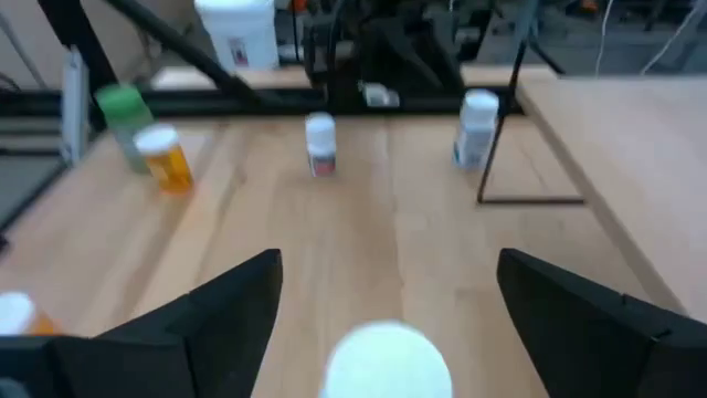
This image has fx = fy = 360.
Between the smaller bottle near (320, 127) and the cap near (156, 138), which would max() with key set to pixel x return, the smaller bottle near (320, 127) or the cap near (156, 138)?
Answer: The smaller bottle.
In a left-right flipped copy of this picture, which side would the smaller bottle near (320, 127) be on relative to the cap near (156, 138), left or right?
Answer: Left.
